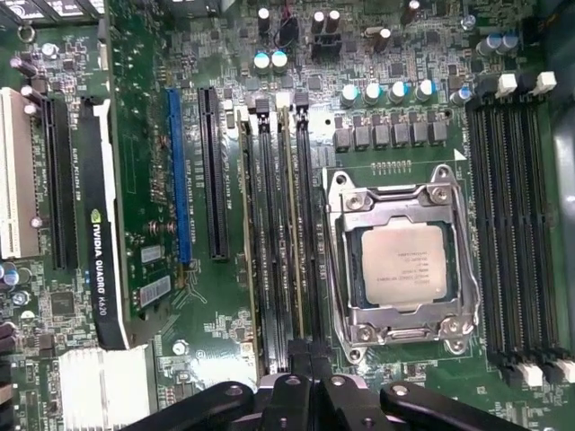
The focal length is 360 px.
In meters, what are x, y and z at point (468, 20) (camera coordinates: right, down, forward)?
(0.100, -0.110, 0.193)

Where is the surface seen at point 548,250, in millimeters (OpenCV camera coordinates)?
(141, 17, 189)

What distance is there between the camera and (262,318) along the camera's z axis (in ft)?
0.618

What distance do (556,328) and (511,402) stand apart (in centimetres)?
4.7

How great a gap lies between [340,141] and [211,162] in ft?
0.226

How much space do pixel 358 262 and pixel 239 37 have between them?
13.8 centimetres

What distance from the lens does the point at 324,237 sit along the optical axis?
0.191 metres

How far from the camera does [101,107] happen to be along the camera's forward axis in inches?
5.14

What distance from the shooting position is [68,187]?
0.616 ft

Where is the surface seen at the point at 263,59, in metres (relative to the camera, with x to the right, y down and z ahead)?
(-0.012, -0.084, 0.184)

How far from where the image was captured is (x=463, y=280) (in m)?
0.187

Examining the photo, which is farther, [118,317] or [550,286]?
[550,286]

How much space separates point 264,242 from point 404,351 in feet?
0.313

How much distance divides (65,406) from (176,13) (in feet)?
0.693

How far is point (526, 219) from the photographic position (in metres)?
0.190

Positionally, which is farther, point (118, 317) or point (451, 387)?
point (451, 387)

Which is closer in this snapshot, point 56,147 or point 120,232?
point 120,232

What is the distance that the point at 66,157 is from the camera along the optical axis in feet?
0.615

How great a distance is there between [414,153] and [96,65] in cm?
18.0

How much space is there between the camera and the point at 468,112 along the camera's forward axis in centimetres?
19.2

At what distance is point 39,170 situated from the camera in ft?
0.620
